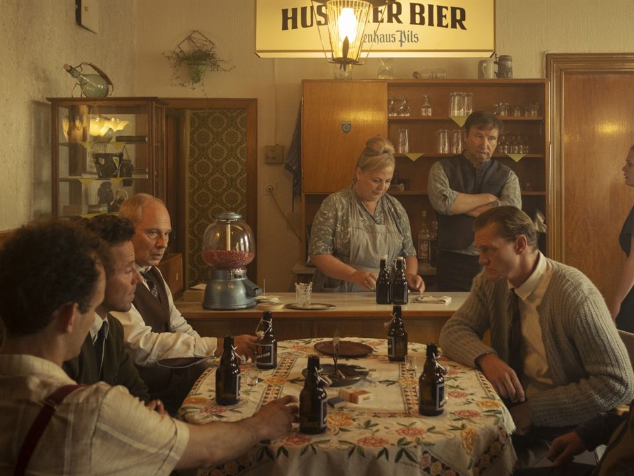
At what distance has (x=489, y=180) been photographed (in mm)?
5066

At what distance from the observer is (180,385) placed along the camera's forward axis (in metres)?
2.91

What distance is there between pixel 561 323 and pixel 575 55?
453 cm

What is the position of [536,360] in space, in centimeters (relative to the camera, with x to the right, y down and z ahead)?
(77, 43, 265)

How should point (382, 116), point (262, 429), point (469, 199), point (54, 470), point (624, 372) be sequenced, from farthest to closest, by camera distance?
point (382, 116) > point (469, 199) > point (624, 372) > point (262, 429) > point (54, 470)

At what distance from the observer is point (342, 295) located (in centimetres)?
408

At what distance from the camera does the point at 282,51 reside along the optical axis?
3.99 metres

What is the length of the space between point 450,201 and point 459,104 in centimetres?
132

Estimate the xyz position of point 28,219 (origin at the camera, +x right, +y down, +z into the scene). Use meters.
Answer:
(-1.76, -0.11, 4.67)

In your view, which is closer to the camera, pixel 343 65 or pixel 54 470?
pixel 54 470

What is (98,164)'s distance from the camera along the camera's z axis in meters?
5.10

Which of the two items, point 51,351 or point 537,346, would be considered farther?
point 537,346

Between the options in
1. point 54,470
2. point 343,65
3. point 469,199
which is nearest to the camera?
point 54,470

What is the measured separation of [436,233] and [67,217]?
2.89m

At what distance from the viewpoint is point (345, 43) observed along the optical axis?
11.8 ft

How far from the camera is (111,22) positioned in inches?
237

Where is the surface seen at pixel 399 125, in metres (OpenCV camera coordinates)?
(0.69, -0.94, 6.36)

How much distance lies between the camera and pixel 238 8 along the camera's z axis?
6.51 metres

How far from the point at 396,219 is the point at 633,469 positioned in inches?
101

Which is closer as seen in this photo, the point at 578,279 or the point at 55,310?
the point at 55,310

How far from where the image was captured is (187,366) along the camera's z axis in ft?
9.14

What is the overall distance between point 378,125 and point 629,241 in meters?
2.51

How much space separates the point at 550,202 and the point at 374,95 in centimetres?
174
